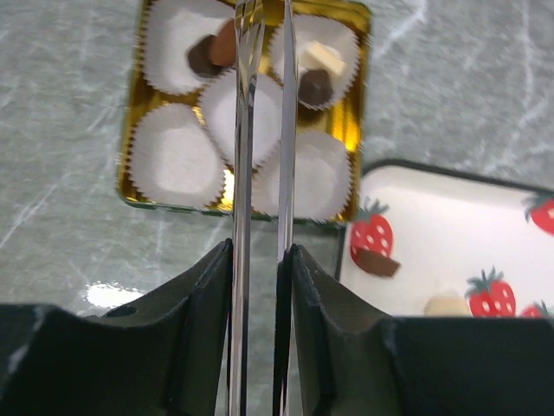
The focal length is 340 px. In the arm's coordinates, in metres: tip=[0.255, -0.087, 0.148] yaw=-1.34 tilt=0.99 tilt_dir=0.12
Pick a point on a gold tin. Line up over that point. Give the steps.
Gold tin: pixel (341, 120)
Spot straight below the gripper: (241, 247)
Gap right in the picture ~ 0.078 m
Gap up in the picture ~ 0.105 m
Picture right, in the arm's axes = (cos(yaw), sin(yaw)) = (cos(-1.34), sin(-1.34)) = (0.229, -0.973)
Picture up, in the arm's axes = (-sin(yaw), cos(yaw)) = (0.973, 0.229)
Move = gap right * picture right + gap up * picture up = 0.078 * (0.229, -0.973) + 0.105 * (0.973, 0.229) = (0.120, -0.052) m
Target = tip + move = (0.255, -0.087) + (0.120, -0.052) = (0.375, -0.139) m
Distance to move = sqrt(0.120**2 + (-0.052)**2) = 0.131 m
Lined up before moving (within 0.02 m)? 0.131 >= 0.02, so no
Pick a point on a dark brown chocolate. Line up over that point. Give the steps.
Dark brown chocolate: pixel (316, 88)
Spot straight below the gripper: (241, 247)
Gap right in the picture ~ 0.054 m
Gap up in the picture ~ 0.127 m
Picture right, in the arm's axes = (cos(yaw), sin(yaw)) = (cos(-1.34), sin(-1.34)) = (0.229, -0.973)
Picture up, in the arm's axes = (-sin(yaw), cos(yaw)) = (0.973, 0.229)
Move = gap right * picture right + gap up * picture up = 0.054 * (0.229, -0.973) + 0.127 * (0.973, 0.229) = (0.136, -0.023) m
Target = tip + move = (0.255, -0.087) + (0.136, -0.023) = (0.391, -0.110) m
Distance to move = sqrt(0.136**2 + (-0.023)**2) = 0.138 m
Lined up before moving (within 0.02 m)? 0.138 >= 0.02, so no
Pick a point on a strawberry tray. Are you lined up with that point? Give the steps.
Strawberry tray: pixel (466, 240)
Spot straight below the gripper: (241, 247)
Gap right in the picture ~ 0.204 m
Gap up in the picture ~ 0.008 m
Picture right, in the arm's axes = (cos(yaw), sin(yaw)) = (cos(-1.34), sin(-1.34)) = (0.229, -0.973)
Picture up, in the arm's axes = (-sin(yaw), cos(yaw)) = (0.973, 0.229)
Move = gap right * picture right + gap up * picture up = 0.204 * (0.229, -0.973) + 0.008 * (0.973, 0.229) = (0.054, -0.197) m
Target = tip + move = (0.255, -0.087) + (0.054, -0.197) = (0.309, -0.284) m
Distance to move = sqrt(0.054**2 + (-0.197)**2) = 0.204 m
Lined up (within 0.02 m)? 0.204 >= 0.02, so no
